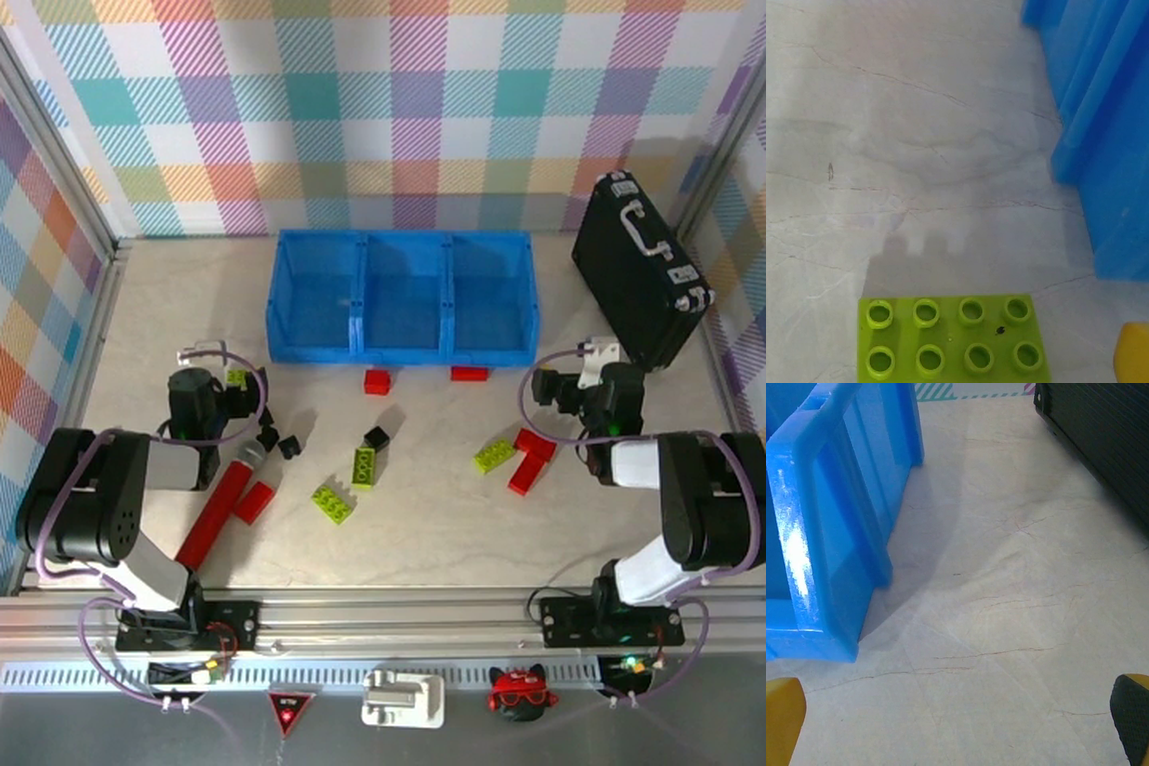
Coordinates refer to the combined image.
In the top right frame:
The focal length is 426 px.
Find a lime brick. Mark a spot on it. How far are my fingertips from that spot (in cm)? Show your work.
Where the fingertips would meet: pixel (902, 349), depth ≈ 9.3 cm
Lime brick: pixel (950, 343), depth ≈ 14.2 cm
Forward = object depth - fingertip depth = 14.2 - 9.3 = 4.9 cm
Right of the fingertips ≈ 1.7 cm
Down from the fingertips ≈ 1.7 cm
Distance = √(forward² + right² + down²) = √(4.9² + 1.7² + 1.7²) = 5.5 cm
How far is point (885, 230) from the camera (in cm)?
18.2
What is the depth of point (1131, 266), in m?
0.136
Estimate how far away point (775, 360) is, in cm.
14.6
